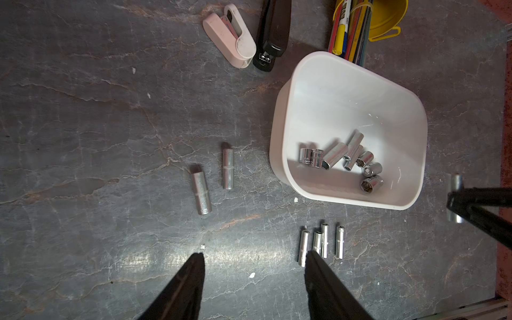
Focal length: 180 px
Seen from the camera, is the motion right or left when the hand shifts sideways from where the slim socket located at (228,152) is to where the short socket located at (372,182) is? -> right
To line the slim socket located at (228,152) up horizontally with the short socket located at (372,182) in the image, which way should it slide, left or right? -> right
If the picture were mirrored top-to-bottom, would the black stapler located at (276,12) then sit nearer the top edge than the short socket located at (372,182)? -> no
